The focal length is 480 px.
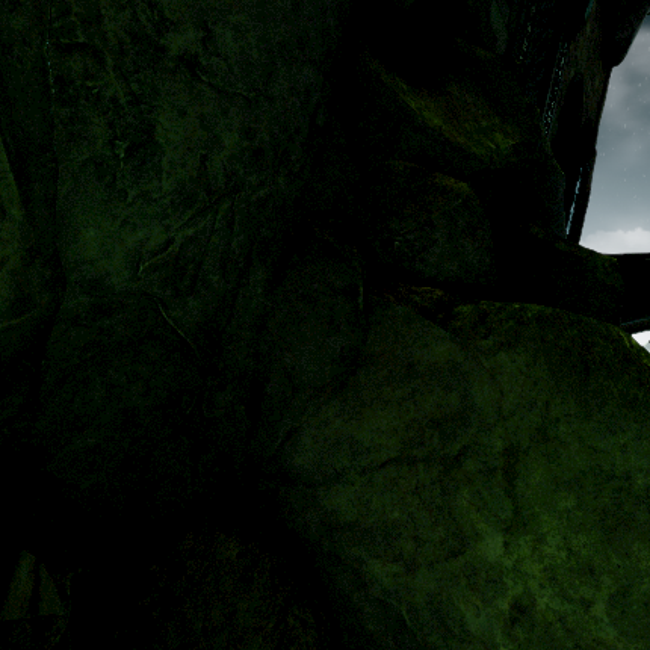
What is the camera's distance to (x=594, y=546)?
2.81m

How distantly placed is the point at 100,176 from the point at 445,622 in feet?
10.2

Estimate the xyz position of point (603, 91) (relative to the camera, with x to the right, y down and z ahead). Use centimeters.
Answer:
(1132, -953, 1975)

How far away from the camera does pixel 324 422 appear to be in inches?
132

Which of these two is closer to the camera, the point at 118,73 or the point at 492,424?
the point at 118,73

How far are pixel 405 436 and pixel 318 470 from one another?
0.63 meters

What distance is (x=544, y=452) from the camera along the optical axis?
3011mm

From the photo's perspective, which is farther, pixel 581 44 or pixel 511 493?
pixel 581 44

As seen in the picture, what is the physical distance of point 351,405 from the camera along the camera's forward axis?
3343mm

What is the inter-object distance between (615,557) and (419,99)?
14.8ft

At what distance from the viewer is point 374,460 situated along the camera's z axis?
316cm

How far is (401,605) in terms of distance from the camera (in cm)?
287

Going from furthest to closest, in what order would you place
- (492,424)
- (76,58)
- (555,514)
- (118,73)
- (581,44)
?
1. (581,44)
2. (492,424)
3. (555,514)
4. (118,73)
5. (76,58)

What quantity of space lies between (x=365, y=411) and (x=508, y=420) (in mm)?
904

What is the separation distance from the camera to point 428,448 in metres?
3.12

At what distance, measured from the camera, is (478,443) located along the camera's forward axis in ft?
10.0

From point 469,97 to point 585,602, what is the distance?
559cm

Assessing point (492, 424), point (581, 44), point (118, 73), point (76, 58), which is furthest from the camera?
point (581, 44)

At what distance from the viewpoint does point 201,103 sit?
2.98 m

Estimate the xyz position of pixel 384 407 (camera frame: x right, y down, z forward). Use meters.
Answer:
(0.40, 0.55, 3.30)

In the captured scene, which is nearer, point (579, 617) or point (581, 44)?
point (579, 617)

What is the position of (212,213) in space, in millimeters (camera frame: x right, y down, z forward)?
(-754, -744, 3171)

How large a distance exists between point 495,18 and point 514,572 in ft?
32.1
